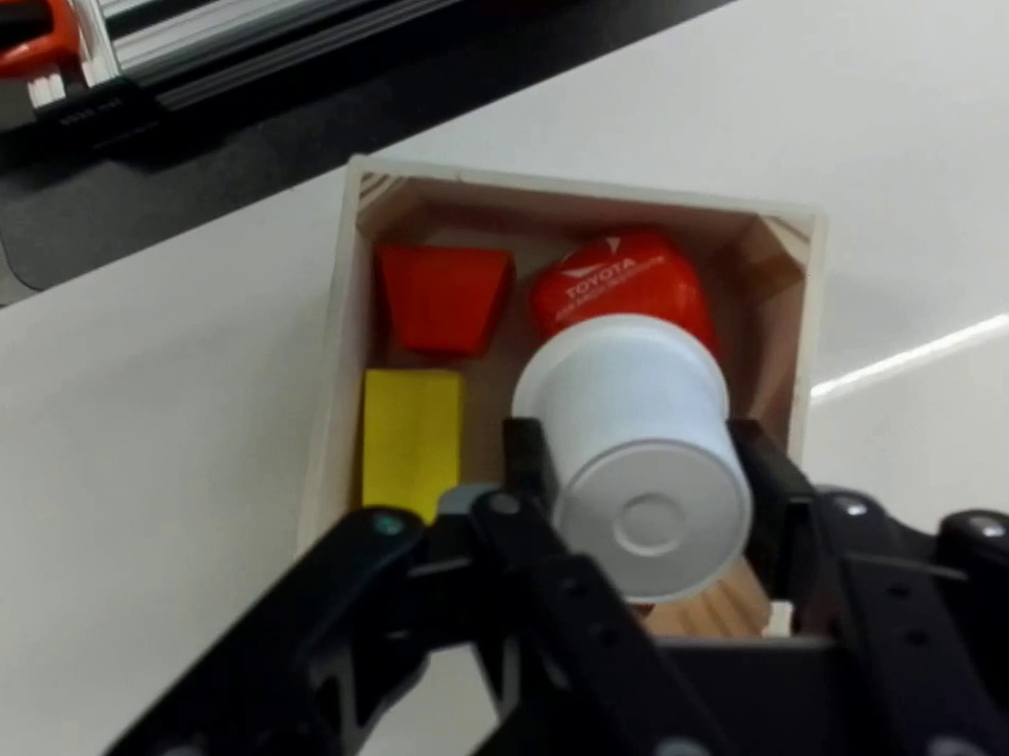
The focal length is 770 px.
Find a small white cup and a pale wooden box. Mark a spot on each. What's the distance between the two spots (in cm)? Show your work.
Small white cup: pixel (623, 392), depth ≈ 14.9 cm
Pale wooden box: pixel (749, 243), depth ≈ 22.5 cm
Offset across the image ≈ 6.6 cm
Depth offset = 22.5 − 14.9 = 7.6 cm
Straight-line distance = √(offset across the image² + depth offset²) = √(6.6² + 7.6²) = 10.1 cm
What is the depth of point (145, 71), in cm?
29.5
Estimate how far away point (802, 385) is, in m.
0.20
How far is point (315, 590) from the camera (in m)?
0.10
